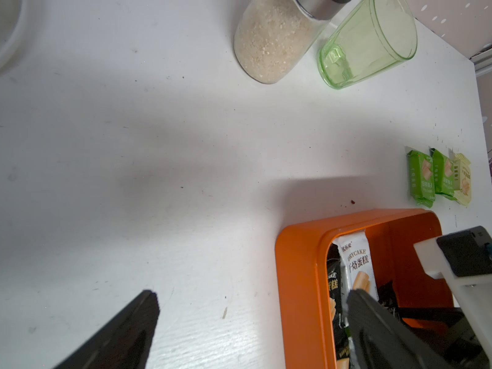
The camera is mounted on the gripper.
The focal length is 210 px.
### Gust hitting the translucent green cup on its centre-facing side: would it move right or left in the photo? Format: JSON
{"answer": "right"}

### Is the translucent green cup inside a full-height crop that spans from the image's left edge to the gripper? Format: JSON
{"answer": "no"}

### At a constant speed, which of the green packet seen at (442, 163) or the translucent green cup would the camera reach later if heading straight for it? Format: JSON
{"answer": "the green packet"}

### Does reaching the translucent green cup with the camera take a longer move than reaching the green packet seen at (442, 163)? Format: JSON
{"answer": "no"}

